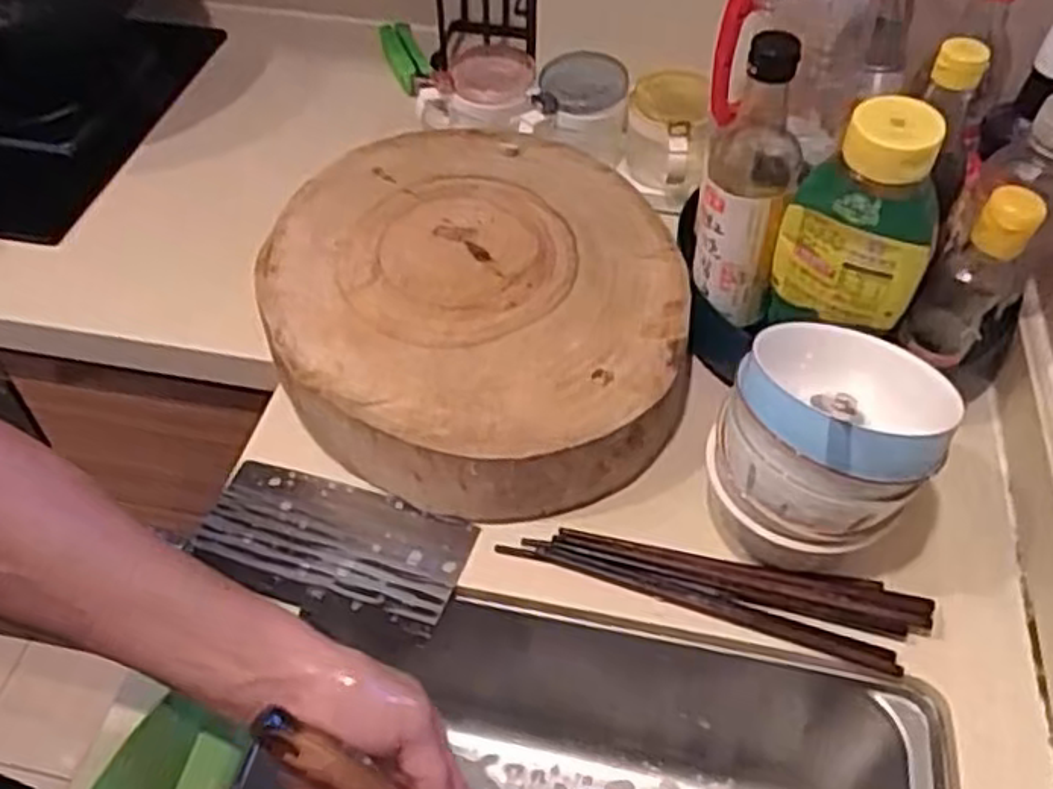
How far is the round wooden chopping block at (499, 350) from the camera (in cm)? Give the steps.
Edge pixels: (257, 309), (691, 309)
Physical size ≈ 34.7 cm
Size in pixels = 691 - 257 = 434 px
Focal length ≈ 920 px
Distance from the camera = focal length * physical size / size in pixels = 920 * 34.7 / 434 = 73.6 cm
